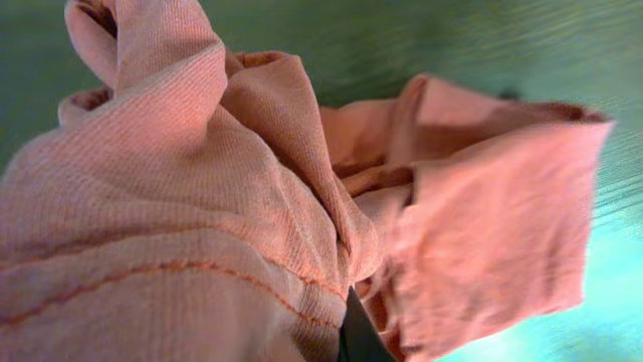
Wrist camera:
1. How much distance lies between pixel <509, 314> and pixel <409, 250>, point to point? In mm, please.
105
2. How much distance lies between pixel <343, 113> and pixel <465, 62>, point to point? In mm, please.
105
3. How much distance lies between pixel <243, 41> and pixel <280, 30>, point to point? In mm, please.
25
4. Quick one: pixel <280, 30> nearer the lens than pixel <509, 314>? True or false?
True
